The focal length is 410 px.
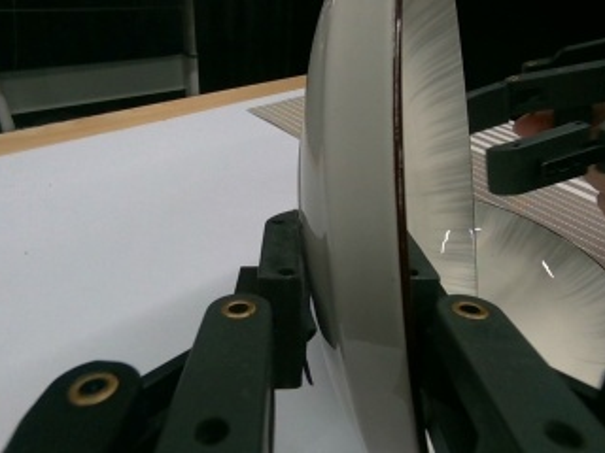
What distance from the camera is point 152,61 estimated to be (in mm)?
1681

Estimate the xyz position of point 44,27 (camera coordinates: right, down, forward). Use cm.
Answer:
(-89.7, -69.4, 138.8)

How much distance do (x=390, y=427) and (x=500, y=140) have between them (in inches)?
19.80

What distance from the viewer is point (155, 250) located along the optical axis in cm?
28.7

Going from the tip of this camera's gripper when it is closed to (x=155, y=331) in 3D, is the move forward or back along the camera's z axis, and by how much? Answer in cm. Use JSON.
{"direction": "forward", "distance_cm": 11.8}

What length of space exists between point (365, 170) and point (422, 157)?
149 mm

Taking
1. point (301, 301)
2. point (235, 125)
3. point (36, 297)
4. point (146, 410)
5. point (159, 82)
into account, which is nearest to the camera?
point (146, 410)

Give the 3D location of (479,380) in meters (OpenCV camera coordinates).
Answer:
(0.024, 0.021, 0.057)

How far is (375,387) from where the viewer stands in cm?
7.5

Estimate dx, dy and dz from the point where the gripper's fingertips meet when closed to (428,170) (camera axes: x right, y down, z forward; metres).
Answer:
(0.058, -0.036, 0.097)

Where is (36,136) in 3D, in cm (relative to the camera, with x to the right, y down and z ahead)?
(-27.6, -9.3, 41.4)

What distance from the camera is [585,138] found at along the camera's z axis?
0.187 meters

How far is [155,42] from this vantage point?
1655mm

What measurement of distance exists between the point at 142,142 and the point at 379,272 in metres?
0.403

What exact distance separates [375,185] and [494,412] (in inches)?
1.46

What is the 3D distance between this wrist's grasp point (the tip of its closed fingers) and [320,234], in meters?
0.035

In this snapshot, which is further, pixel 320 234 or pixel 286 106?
pixel 286 106

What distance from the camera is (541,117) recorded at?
8.80 inches

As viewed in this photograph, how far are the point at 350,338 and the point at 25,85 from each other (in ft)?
5.793

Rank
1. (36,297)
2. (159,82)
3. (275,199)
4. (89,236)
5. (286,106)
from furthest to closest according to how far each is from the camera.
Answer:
(159,82) → (286,106) → (275,199) → (89,236) → (36,297)

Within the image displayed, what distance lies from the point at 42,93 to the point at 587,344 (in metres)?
1.765

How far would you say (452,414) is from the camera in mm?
67

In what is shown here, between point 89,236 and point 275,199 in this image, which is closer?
point 89,236

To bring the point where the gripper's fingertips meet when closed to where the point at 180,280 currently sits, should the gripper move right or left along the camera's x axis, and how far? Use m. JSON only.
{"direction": "left", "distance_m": 0.086}

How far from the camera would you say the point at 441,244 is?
0.217m

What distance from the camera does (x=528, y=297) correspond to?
0.268 m

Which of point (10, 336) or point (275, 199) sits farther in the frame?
point (275, 199)
